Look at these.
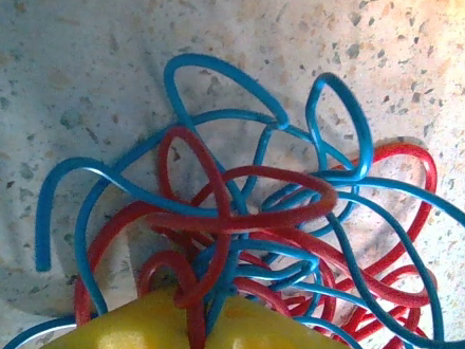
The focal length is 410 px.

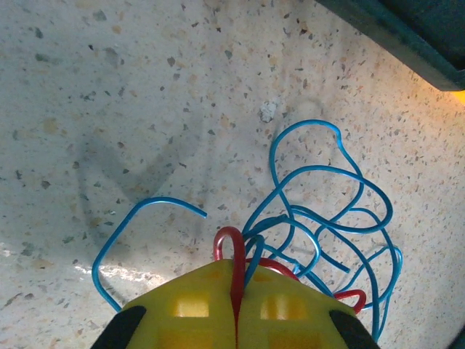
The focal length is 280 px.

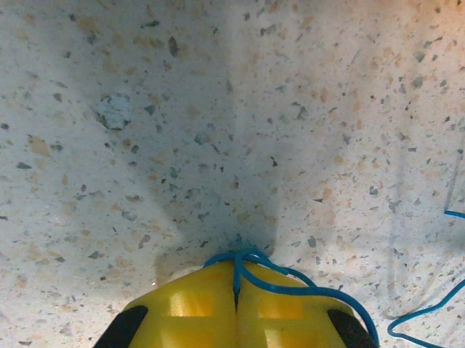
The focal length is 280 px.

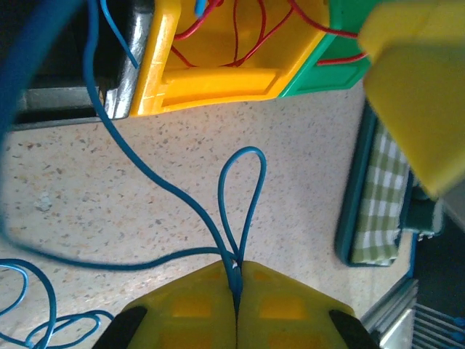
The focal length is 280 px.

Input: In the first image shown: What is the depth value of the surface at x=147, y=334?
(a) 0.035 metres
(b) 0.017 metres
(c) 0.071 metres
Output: (c) 0.071 metres
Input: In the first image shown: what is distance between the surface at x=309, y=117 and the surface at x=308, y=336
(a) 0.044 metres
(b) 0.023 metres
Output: (a) 0.044 metres
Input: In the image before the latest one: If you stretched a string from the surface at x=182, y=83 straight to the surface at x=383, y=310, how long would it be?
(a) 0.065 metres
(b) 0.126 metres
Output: (b) 0.126 metres
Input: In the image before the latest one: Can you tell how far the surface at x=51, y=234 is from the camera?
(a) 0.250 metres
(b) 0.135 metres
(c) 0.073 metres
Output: (c) 0.073 metres
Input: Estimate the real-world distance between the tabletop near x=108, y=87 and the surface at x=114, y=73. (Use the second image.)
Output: 0.004 metres
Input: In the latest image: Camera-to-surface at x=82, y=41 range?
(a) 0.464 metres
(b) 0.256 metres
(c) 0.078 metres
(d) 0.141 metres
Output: (d) 0.141 metres
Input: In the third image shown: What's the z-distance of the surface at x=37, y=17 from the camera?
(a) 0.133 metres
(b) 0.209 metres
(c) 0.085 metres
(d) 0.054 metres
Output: (d) 0.054 metres
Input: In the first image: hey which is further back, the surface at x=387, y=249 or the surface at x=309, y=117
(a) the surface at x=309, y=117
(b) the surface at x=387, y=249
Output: (b) the surface at x=387, y=249
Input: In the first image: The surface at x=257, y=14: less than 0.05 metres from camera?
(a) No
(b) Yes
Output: (a) No
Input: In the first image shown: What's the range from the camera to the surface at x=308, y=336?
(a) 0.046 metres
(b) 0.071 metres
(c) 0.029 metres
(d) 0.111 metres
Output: (b) 0.071 metres
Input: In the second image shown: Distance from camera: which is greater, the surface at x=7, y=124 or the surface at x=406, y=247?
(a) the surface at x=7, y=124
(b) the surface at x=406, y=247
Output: (b) the surface at x=406, y=247
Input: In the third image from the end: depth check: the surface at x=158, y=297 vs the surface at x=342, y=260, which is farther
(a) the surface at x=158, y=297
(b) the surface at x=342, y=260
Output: (b) the surface at x=342, y=260
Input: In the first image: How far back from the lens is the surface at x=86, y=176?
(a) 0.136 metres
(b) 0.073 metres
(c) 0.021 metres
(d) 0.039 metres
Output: (b) 0.073 metres
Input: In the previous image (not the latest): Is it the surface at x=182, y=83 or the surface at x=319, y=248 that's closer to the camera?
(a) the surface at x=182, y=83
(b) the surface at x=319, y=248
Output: (a) the surface at x=182, y=83
